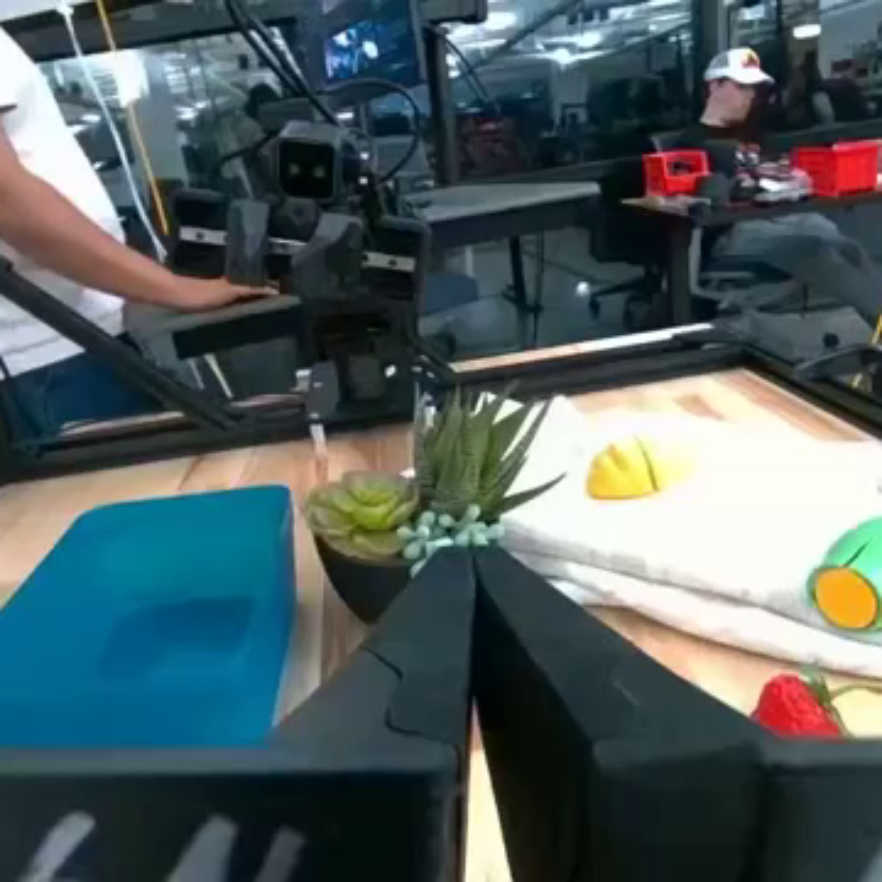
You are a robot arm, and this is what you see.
Lateral shift needed to align the end effector with the strawberry @ (797, 714) in millimetres?
Answer:
right 141
Determine the axial distance between the fingertips and the strawberry @ (797, 714). Use millimetres. Digits only.
Answer:
154
What's the image-vertical offset of the strawberry @ (797, 714) from the gripper's line in the wrist camera in millimetres?
Answer:
down 149
